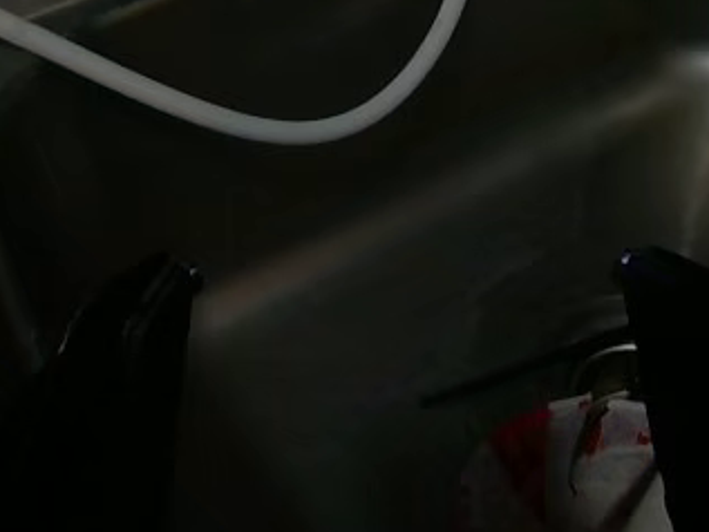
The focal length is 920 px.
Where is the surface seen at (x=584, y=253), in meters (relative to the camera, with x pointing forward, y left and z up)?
(0.511, -0.127, 0.008)

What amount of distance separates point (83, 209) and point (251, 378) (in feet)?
0.422

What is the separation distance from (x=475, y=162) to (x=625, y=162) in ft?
0.304

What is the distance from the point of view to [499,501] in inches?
14.88

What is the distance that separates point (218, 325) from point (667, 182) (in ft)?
0.901

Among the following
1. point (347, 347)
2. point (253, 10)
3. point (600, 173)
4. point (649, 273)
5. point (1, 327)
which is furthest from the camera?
point (600, 173)

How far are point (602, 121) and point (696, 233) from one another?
3.40 inches

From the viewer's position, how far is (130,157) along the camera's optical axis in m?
0.388

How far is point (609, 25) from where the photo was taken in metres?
0.532

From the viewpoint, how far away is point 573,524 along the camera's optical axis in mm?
392

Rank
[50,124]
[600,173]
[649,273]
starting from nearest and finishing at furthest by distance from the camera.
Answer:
[649,273], [50,124], [600,173]

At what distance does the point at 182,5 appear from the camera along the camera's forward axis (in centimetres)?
37.8

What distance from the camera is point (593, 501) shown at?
0.392 meters

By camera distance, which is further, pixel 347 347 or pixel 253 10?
pixel 347 347

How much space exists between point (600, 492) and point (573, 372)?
0.285 ft

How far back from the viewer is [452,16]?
42.6cm

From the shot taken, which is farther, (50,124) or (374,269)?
(374,269)

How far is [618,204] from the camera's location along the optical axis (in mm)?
529

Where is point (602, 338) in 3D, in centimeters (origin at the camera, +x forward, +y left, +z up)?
(47.6, -12.6, -3.6)

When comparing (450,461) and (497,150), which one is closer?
(450,461)

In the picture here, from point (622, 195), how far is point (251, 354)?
23.5 centimetres

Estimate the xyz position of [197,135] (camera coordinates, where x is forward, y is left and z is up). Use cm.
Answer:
(40.8, 7.2, 6.0)

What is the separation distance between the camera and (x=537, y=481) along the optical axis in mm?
392
